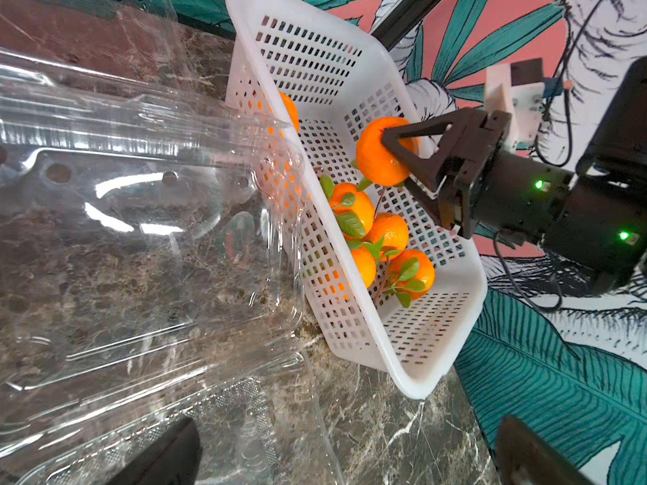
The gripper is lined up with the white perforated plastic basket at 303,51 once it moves 5 cm to the left and 13 cm up.
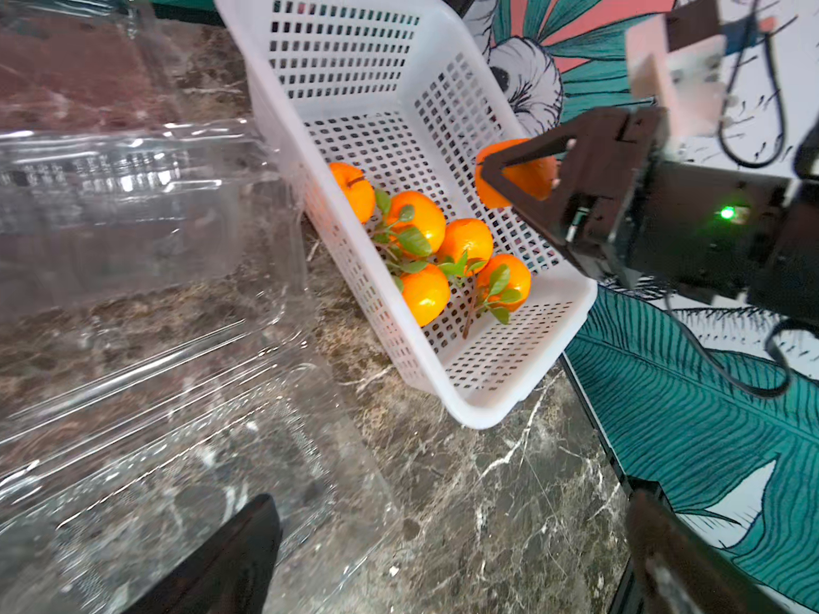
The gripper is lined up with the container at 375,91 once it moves 8 cm to the left and 11 cm up.
